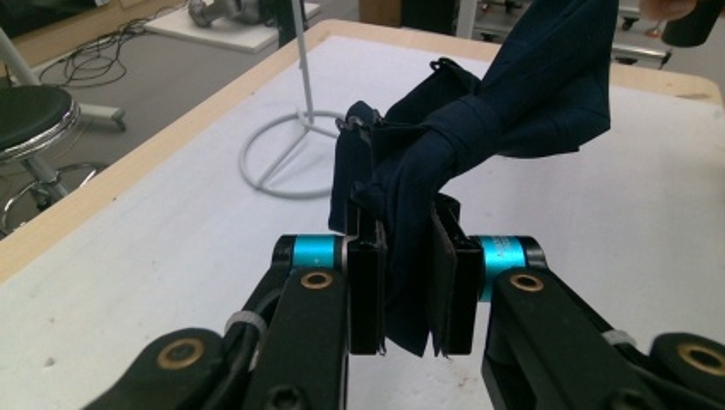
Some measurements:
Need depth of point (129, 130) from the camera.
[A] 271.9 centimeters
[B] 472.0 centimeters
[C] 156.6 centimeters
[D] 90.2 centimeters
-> [C]
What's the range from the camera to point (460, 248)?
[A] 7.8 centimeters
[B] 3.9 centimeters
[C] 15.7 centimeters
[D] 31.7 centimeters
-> [A]
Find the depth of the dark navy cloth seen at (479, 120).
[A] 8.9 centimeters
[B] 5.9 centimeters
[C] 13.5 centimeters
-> [A]
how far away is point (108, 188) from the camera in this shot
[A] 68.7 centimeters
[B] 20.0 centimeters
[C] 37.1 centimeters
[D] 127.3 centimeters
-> [C]
